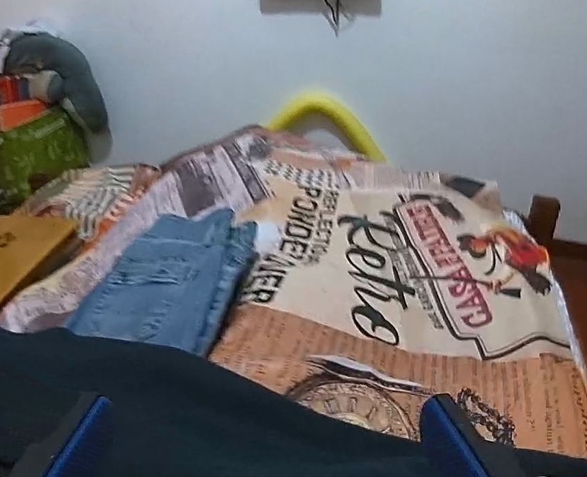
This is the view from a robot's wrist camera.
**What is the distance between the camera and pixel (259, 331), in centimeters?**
That's 41.3 centimeters.

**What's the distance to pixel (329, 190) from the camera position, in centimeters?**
I'd say 70.9 centimeters.

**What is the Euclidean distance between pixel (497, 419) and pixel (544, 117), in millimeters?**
1383 millimeters

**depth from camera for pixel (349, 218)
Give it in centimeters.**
About 65.1 centimeters from the camera.

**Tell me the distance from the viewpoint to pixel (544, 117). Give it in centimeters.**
About 131.8 centimeters from the camera.

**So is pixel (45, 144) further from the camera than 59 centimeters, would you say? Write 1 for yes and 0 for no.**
1

